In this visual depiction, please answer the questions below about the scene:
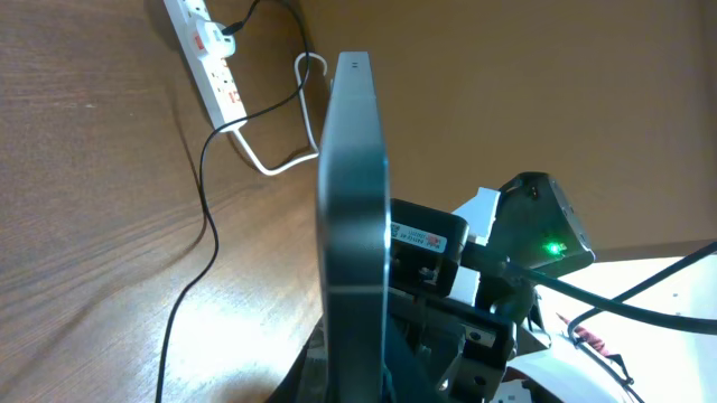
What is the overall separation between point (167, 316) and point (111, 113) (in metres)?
0.242

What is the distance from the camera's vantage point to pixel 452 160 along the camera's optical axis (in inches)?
35.56

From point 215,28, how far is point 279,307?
43.8cm

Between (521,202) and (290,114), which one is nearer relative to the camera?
(521,202)

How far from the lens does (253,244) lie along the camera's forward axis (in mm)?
582

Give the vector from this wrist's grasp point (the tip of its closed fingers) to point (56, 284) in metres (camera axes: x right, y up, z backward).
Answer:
(-0.277, -0.042, -0.235)

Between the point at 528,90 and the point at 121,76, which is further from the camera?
the point at 528,90

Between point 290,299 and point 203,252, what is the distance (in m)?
0.206

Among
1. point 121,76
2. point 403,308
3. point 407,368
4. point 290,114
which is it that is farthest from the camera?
point 290,114

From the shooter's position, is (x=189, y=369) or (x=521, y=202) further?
(x=189, y=369)

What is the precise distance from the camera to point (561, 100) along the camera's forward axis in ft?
2.570

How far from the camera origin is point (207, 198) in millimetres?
515

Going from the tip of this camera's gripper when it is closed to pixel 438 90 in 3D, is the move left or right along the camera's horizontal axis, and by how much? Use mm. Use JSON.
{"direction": "right", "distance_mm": 189}

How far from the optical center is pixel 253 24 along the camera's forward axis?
708mm

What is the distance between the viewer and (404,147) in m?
0.935

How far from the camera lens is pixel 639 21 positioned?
0.710m

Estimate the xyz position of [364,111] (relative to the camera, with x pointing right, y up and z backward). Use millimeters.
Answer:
(1, 18, -72)

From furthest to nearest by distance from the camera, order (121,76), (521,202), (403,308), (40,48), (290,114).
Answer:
(290,114) > (121,76) > (40,48) > (521,202) > (403,308)

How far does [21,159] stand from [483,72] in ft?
2.653

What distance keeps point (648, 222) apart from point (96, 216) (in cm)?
99.5

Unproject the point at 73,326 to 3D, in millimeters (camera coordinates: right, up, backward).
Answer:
(-267, -116, -336)

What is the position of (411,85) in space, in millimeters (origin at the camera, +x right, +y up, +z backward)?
(127, 283, -883)

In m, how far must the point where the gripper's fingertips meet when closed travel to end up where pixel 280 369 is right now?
0.557

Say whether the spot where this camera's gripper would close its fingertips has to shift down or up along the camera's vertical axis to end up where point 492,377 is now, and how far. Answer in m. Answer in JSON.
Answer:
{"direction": "down", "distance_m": 0.063}

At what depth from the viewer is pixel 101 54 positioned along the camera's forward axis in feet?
1.357

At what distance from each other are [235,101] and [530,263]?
0.495 meters

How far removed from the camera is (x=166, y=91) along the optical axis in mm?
486
